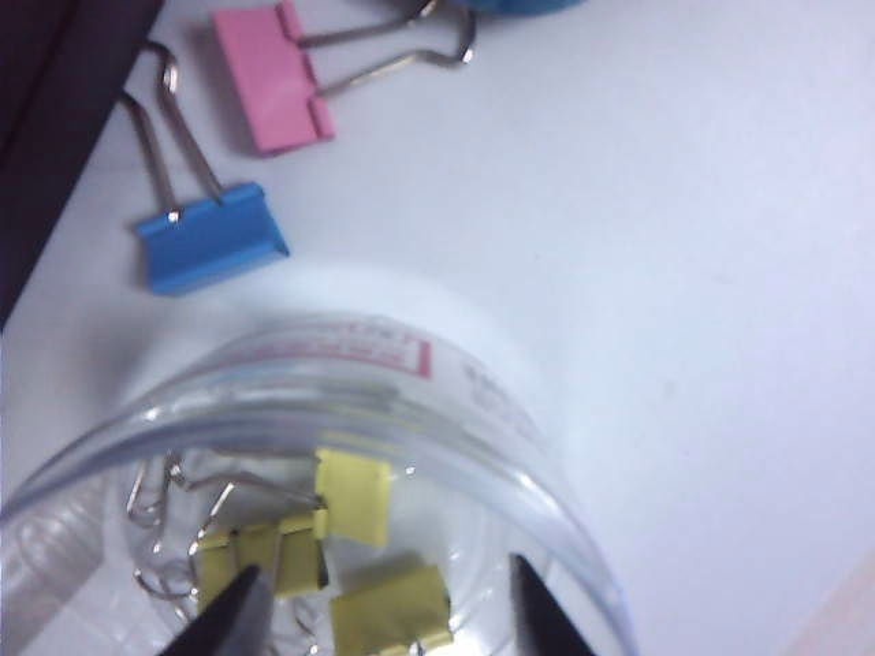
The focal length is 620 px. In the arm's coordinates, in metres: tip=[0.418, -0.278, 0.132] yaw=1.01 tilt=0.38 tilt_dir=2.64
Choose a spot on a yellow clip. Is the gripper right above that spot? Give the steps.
Yellow clip: at (393, 611)
Going straight down, the gripper lands at: (411, 479)
Offset right in the image ≈ -0.003 m
Offset up in the image ≈ -0.028 m
Image right, in the arm's axes = (cos(yaw), sin(yaw)) = (cos(1.01), sin(1.01)) = (0.532, 0.847)
Image up, in the arm's axes = (-sin(yaw), cos(yaw)) = (-0.847, 0.532)
Move = offset right * image right + offset up * image up = -0.003 * (0.532, 0.847) + (-0.028) * (-0.847, 0.532) = (0.022, -0.017) m
Target = tip + move = (0.418, -0.278) + (0.022, -0.017) = (0.440, -0.295) m
Distance to move = sqrt(0.022^2 + (-0.017)^2) = 0.028 m
Lined up (within 0.02 m)? 0.028 >= 0.02, so no
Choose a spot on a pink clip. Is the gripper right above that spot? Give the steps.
Pink clip: at (280, 78)
Going straight down, the gripper lands at: (411, 479)
Offset right in the image ≈ -0.024 m
Offset up in the image ≈ 0.080 m
Image right, in the arm's axes = (cos(yaw), sin(yaw)) = (cos(1.01), sin(1.01)) = (0.532, 0.847)
Image up, in the arm's axes = (-sin(yaw), cos(yaw)) = (-0.847, 0.532)
Move = offset right * image right + offset up * image up = -0.024 * (0.532, 0.847) + 0.080 * (-0.847, 0.532) = (-0.081, 0.022) m
Target = tip + move = (0.418, -0.278) + (-0.081, 0.022) = (0.337, -0.256) m
Distance to move = sqrt((-0.081)^2 + 0.022^2) = 0.084 m
Lined up (within 0.02 m)? 0.084 >= 0.02, so no
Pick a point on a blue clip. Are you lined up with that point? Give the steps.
Blue clip: at (213, 239)
Going straight down, the gripper lands at: (411, 479)
Offset right in the image ≈ -0.038 m
Offset up in the image ≈ 0.051 m
Image right, in the arm's axes = (cos(yaw), sin(yaw)) = (cos(1.01), sin(1.01)) = (0.532, 0.847)
Image up, in the arm's axes = (-sin(yaw), cos(yaw)) = (-0.847, 0.532)
Move = offset right * image right + offset up * image up = -0.038 * (0.532, 0.847) + 0.051 * (-0.847, 0.532) = (-0.063, -0.005) m
Target = tip + move = (0.418, -0.278) + (-0.063, -0.005) = (0.355, -0.283) m
Distance to move = sqrt((-0.063)^2 + (-0.005)^2) = 0.063 m
Lined up (within 0.02 m)? 0.063 >= 0.02, so no
